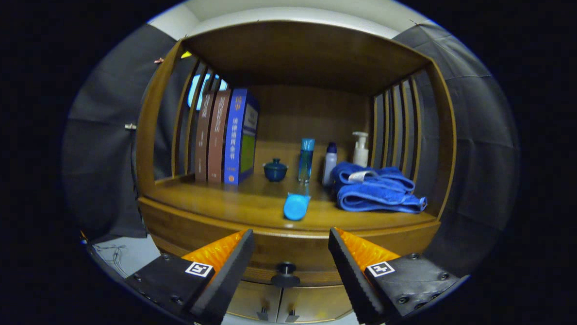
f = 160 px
The worktop at (250, 208) sits 23.5 cm from the camera.
The spot at pixel (282, 157) is more remote from the camera than the drawer at (289, 252) by 34.8 cm.
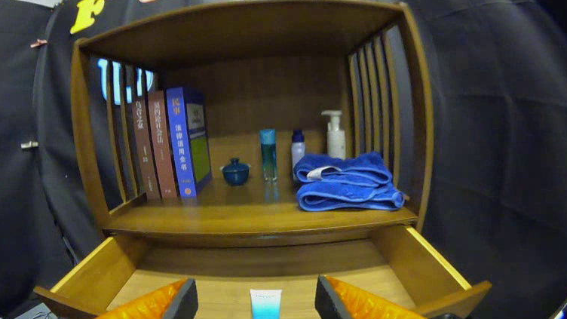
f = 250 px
The spot at pixel (350, 81) sits 64.0 cm from the camera.
The spot at pixel (301, 199) is more remote from the camera than the spot at pixel (423, 81) by 9.4 cm.
